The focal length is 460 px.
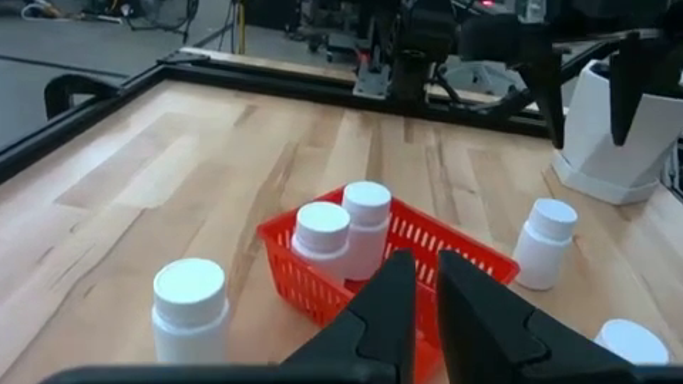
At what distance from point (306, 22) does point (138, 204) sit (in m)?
3.473

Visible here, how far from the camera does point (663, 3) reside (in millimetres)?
252

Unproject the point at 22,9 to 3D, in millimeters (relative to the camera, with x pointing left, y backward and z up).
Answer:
(2565, -3939, 1479)

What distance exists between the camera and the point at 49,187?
0.438 m

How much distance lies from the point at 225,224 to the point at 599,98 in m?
0.419

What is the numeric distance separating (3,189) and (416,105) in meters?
0.500

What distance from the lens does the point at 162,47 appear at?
12.206 feet

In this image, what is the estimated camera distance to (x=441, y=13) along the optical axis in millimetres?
606

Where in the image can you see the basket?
(396, 242)

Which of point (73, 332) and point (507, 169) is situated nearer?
point (73, 332)

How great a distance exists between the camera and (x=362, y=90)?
2.317 feet

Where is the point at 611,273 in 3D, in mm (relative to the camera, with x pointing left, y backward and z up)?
(-252, -407, -77)

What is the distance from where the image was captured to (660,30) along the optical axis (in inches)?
11.74

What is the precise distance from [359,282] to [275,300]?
0.066 meters

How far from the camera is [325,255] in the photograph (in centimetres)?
30.9

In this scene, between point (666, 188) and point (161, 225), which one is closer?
point (161, 225)

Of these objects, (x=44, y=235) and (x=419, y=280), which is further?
(x=44, y=235)

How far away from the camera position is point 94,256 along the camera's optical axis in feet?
1.194
